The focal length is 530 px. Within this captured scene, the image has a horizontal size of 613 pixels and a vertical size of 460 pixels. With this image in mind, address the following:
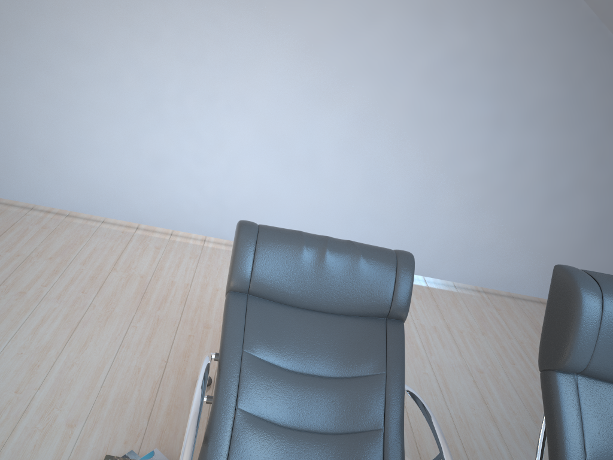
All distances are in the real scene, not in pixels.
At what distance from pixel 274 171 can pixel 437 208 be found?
1.24 metres

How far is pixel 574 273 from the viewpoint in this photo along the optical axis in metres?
1.56

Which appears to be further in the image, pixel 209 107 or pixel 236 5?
pixel 209 107

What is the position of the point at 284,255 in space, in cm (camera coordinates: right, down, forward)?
(-9, 10, 206)

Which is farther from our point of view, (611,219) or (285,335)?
(611,219)

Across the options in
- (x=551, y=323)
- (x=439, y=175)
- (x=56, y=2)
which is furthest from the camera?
(x=439, y=175)

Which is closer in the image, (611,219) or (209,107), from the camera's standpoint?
(209,107)

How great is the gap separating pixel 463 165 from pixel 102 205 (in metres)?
2.62

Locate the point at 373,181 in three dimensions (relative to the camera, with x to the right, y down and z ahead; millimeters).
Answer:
(483, -349, 3845)

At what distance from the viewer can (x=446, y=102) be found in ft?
11.9

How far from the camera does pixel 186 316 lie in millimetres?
3065

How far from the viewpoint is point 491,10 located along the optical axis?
3.40m

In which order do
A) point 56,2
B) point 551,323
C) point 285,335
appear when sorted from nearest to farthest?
point 551,323 → point 285,335 → point 56,2

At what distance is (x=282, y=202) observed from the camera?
3.88m

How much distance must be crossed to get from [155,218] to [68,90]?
3.39ft

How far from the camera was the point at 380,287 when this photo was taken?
2.09m

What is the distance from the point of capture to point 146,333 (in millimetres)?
2842

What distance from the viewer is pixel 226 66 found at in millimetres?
3477

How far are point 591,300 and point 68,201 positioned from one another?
3.44 metres

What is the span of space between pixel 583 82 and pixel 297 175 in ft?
6.75

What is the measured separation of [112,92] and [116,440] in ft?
7.47

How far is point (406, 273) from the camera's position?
2.11 meters

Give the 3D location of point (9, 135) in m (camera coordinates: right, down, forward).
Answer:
(-2.02, -0.64, 3.60)
